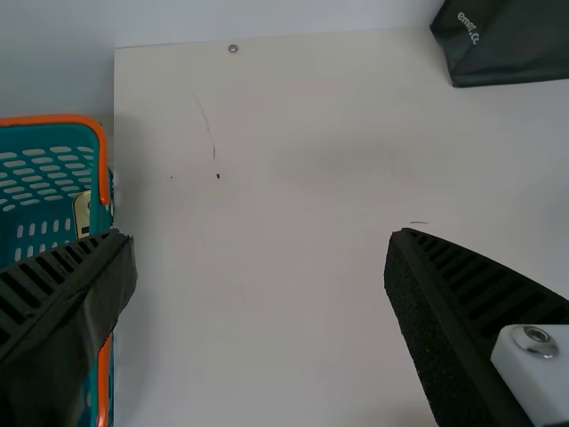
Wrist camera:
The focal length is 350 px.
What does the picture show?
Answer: A gripper's two black ridged fingers are over a mostly bare white surface, with a teal, orange-rimmed basket on the left and a black item with white lettering at the top right.
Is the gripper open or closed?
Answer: Open
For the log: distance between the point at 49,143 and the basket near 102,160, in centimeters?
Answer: 12.0cm
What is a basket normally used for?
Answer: It is used for holding, storing or carrying things.
